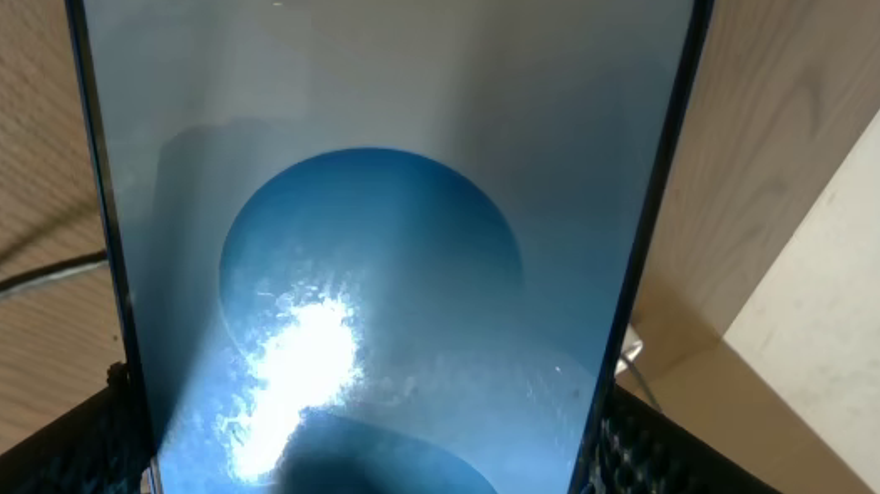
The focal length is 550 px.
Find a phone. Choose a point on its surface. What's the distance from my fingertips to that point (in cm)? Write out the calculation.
Where the fingertips would meet: pixel (363, 416), depth ≈ 9.5 cm
Phone: pixel (385, 94), depth ≈ 6.9 cm
Forward = object depth - fingertip depth = 6.9 - 9.5 = -2.6 cm
Right of the fingertips ≈ 0.3 cm
Down from the fingertips ≈ -5.0 cm
Total distance = √(forward² + right² + down²) = √((-2.6)² + 0.3² + (-5.0)²) = 5.6 cm
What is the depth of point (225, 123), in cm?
7.1
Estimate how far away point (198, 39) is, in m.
0.07
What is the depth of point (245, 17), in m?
0.07
